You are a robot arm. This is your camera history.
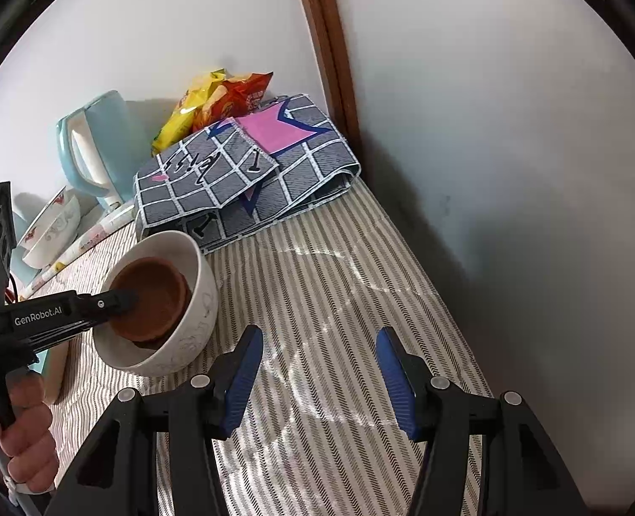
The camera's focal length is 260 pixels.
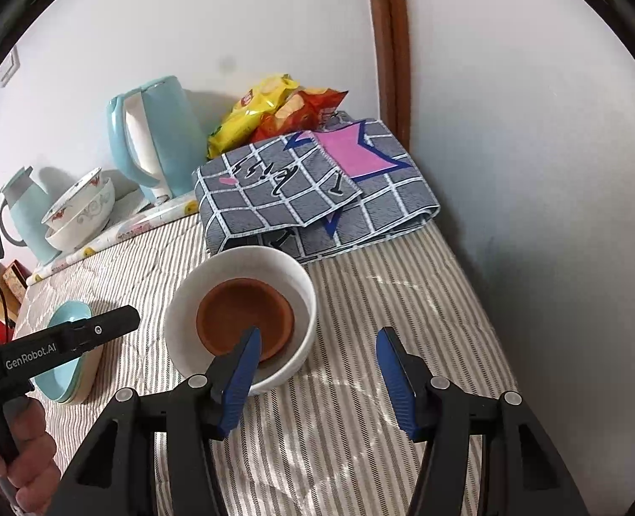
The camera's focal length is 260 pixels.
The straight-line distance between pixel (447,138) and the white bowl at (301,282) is 362 millimeters.
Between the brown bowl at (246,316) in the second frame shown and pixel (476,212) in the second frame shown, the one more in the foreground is the brown bowl at (246,316) in the second frame shown.
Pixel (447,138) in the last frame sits 366 millimeters from the camera.
